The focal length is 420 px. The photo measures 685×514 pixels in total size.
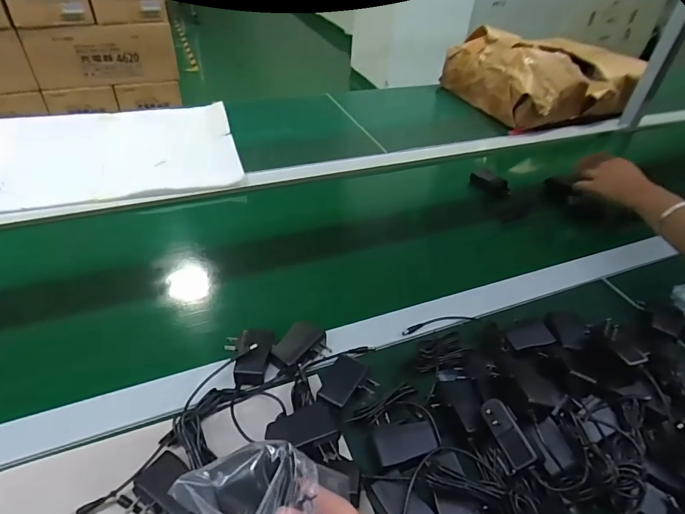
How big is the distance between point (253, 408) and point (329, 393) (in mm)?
106

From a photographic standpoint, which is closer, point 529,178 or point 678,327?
point 678,327

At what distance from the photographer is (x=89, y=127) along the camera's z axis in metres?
1.024

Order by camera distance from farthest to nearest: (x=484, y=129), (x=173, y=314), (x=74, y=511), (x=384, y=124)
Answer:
(x=384, y=124)
(x=484, y=129)
(x=173, y=314)
(x=74, y=511)

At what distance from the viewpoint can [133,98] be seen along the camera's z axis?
6.825 ft

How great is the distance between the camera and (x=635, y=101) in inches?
48.26

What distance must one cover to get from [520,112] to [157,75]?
173.0 cm

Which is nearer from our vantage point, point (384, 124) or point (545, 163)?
point (545, 163)

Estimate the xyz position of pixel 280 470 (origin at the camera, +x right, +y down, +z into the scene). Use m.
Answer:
(-0.046, 0.156, 0.309)

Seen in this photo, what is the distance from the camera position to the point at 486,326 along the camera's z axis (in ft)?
1.938

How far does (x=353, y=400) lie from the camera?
518 mm

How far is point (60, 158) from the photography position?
889mm

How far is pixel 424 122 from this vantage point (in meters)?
1.483

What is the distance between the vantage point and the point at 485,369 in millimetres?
509

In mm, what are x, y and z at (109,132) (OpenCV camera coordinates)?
(-560, -299, 1013)

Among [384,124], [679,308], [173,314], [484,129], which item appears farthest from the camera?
[384,124]

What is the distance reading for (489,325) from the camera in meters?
0.587

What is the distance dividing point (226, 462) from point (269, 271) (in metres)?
0.535

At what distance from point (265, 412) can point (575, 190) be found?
76.0cm

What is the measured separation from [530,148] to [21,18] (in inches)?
80.62

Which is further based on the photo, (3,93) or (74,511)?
(3,93)

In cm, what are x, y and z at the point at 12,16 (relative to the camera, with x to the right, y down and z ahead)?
(-134.3, -97.9, 172.2)

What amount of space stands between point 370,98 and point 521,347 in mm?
1296
